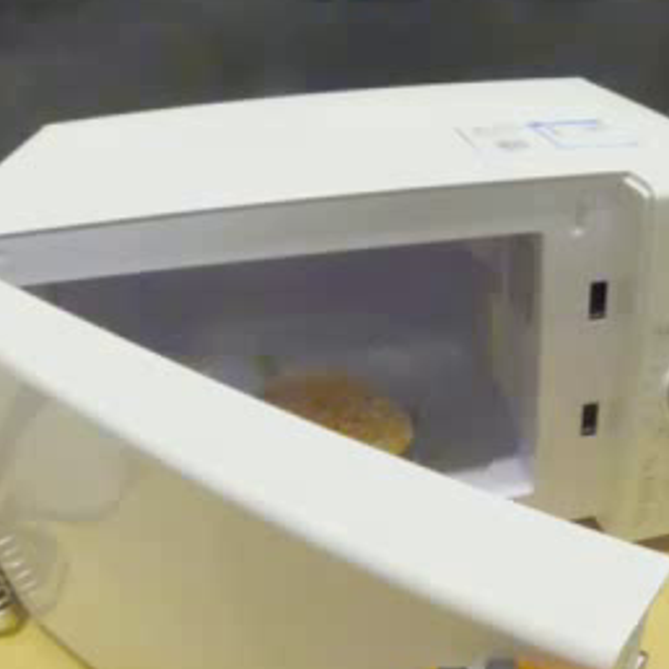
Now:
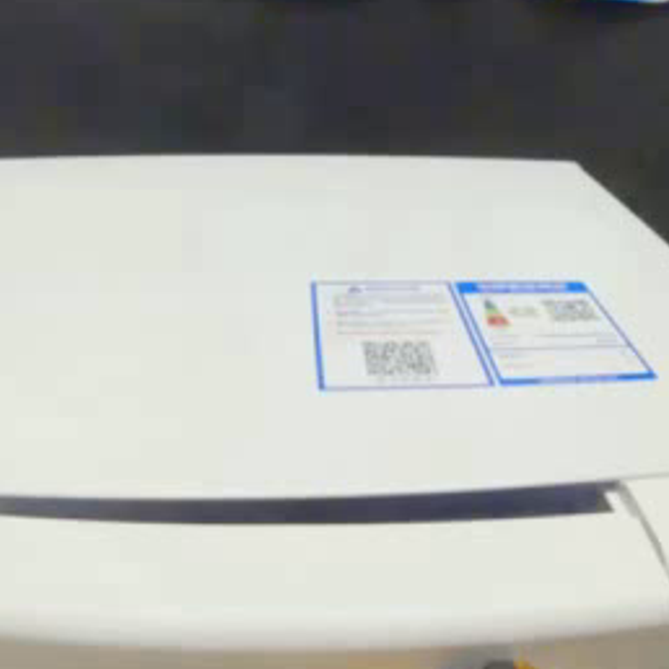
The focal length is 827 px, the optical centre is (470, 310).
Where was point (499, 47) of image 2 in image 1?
[515, 16]
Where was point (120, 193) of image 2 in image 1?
[312, 108]
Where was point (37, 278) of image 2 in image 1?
[300, 140]
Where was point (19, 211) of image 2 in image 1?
[255, 119]
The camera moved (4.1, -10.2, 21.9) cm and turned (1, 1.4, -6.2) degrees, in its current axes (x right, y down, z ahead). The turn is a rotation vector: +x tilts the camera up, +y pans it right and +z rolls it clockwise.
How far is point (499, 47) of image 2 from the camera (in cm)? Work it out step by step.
Same point in image 1: (515, 16)
Lens distortion: too large to triangulate
Estimated depth ≈ 56.1 cm
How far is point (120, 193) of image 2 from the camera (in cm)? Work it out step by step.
Same point in image 1: (312, 108)
Lens distortion: too large to triangulate
Estimated depth ≈ 31.7 cm
